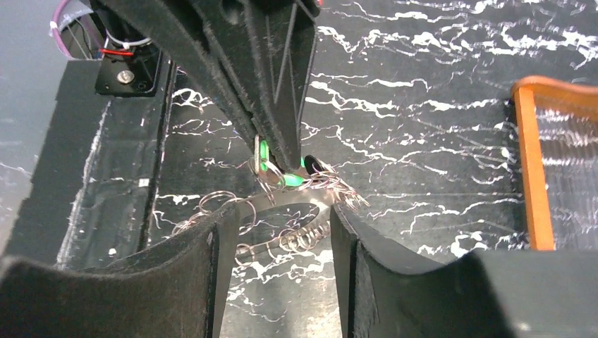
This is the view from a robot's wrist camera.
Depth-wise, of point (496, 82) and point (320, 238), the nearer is point (320, 238).
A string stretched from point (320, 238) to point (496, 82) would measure 34.5 cm.
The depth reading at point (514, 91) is 39.9 cm.
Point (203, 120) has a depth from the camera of 36.2 cm.
